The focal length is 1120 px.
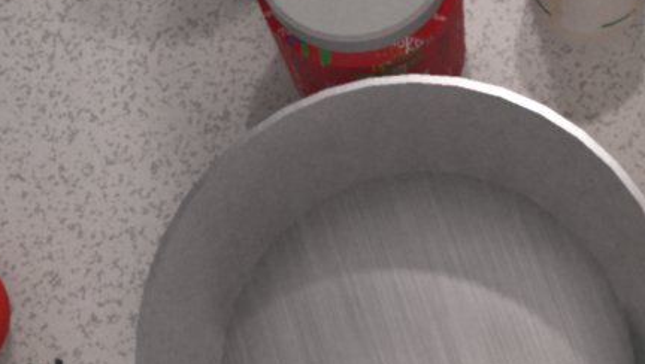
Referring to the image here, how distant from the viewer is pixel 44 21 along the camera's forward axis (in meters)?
0.589

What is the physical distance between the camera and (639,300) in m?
0.461

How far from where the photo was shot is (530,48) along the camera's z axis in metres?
0.548

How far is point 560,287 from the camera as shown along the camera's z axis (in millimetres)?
510

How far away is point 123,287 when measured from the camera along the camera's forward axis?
1.783ft

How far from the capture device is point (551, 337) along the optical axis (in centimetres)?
50.4

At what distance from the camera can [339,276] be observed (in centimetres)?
52.6

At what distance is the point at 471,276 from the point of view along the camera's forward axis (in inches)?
20.35

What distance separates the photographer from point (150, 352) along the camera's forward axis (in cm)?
42.2
